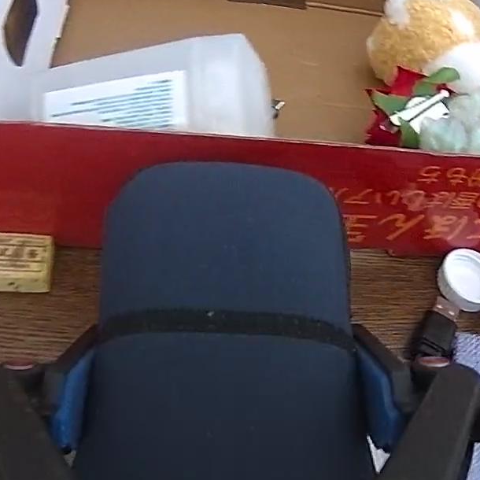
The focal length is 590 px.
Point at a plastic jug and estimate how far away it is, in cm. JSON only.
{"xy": [156, 90], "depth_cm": 19.8}
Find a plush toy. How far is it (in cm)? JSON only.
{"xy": [439, 27], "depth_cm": 30.7}
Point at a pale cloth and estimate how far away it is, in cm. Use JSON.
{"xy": [478, 130], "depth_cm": 23.5}
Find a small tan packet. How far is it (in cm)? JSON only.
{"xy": [12, 261], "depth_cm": 21.4}
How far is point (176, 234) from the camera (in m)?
0.131
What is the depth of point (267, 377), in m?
0.111
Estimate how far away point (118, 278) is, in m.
0.130
